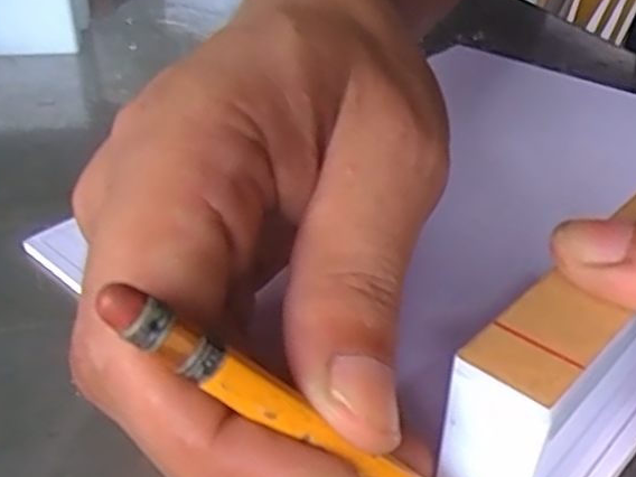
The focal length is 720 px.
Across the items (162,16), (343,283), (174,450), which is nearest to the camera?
(174,450)

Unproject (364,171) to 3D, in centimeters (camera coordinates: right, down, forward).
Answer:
(0.8, -1.2, 13.3)

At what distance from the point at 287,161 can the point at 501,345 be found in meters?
0.050

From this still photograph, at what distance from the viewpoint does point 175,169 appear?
0.377 feet

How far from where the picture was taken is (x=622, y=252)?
13.7cm

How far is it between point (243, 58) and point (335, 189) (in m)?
0.029

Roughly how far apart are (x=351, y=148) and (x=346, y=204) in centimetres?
1.1

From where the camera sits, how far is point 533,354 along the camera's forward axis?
0.127m

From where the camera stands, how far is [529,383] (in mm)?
122

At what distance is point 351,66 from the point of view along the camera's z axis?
13.9 cm

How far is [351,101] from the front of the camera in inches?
5.45

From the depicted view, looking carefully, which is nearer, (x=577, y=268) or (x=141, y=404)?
(x=141, y=404)

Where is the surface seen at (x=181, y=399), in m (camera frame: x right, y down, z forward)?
(-0.019, 0.023, 0.101)

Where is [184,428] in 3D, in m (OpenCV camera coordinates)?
(-0.019, 0.027, 0.101)

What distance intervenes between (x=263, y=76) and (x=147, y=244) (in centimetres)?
3.9

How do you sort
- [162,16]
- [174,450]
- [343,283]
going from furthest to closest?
[162,16]
[343,283]
[174,450]

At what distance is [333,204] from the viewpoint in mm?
132

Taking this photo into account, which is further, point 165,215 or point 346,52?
point 346,52

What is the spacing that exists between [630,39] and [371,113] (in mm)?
455

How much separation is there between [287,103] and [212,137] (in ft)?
0.059

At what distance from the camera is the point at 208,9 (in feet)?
1.397

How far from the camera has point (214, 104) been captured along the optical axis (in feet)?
0.399

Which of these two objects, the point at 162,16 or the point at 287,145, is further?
the point at 162,16
